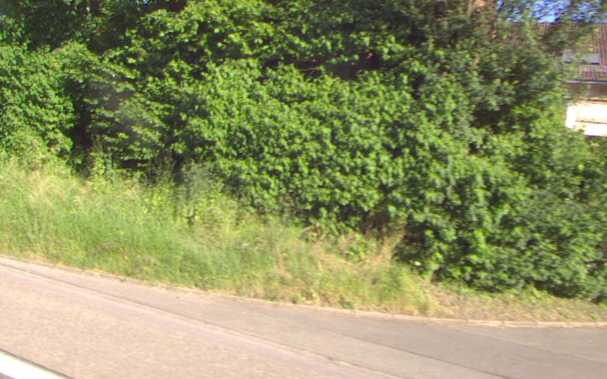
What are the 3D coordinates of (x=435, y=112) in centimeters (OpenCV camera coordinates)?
(194, -109, 996)

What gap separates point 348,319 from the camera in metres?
8.72

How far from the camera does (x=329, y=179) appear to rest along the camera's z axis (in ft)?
34.1

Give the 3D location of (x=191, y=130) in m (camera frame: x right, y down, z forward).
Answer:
(-2.08, -1.05, 12.18)

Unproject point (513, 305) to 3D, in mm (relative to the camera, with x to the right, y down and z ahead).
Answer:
(2983, 1590, 9600)

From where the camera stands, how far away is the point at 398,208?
32.2ft

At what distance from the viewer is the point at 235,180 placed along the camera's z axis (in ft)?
38.1

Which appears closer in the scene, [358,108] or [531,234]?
[531,234]

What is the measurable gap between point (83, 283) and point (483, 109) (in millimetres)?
6241

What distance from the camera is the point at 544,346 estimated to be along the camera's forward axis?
8280mm

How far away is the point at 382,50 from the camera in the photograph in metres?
10.6

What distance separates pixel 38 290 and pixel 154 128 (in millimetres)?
5632

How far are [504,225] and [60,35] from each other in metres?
11.7

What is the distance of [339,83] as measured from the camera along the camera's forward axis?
11.4 m

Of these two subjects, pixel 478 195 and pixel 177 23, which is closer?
pixel 478 195

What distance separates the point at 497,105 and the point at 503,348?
11.5 ft

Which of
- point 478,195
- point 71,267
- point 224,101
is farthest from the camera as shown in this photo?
point 224,101

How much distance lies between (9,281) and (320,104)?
17.7ft

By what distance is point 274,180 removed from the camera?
1106 cm

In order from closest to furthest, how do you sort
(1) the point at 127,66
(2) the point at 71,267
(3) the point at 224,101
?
(2) the point at 71,267 < (3) the point at 224,101 < (1) the point at 127,66

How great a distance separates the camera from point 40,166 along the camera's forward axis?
15.4m

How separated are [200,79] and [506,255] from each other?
22.6 ft

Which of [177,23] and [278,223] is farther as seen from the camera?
[177,23]
